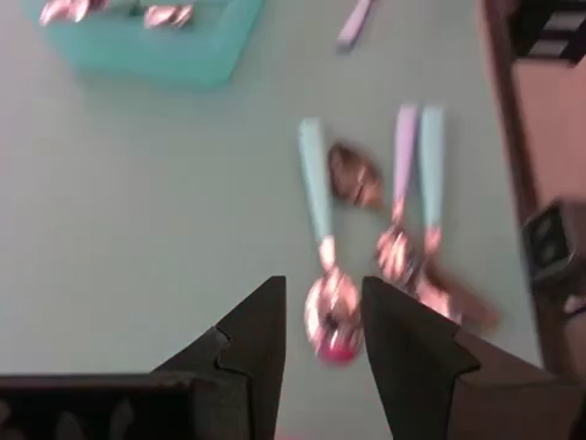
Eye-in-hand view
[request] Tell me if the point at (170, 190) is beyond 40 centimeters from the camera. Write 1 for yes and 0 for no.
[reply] 0
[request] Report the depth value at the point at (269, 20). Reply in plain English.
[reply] Depth: 39.6 centimeters.
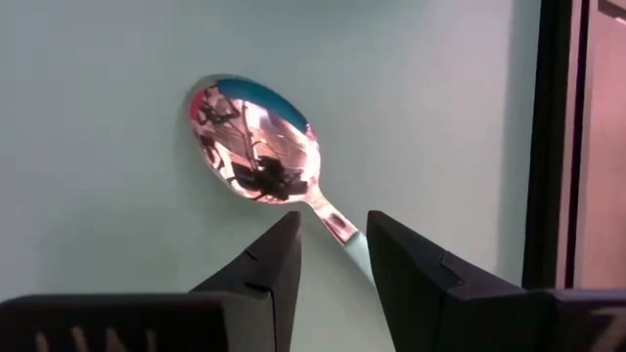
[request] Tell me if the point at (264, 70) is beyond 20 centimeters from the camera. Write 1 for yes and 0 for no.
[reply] 0
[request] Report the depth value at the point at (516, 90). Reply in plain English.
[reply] Depth: 17.9 centimeters.
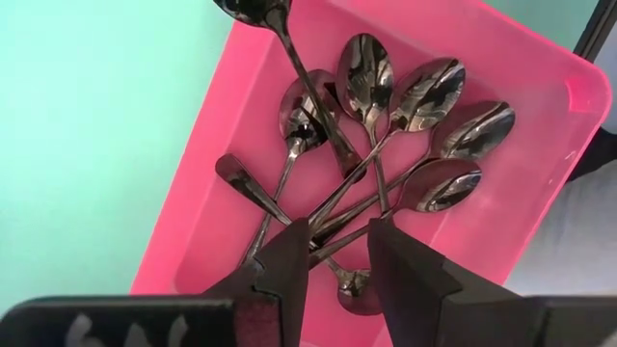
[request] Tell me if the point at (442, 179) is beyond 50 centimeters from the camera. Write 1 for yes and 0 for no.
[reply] 0
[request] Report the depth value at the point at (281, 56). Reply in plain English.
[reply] Depth: 20.0 centimeters.
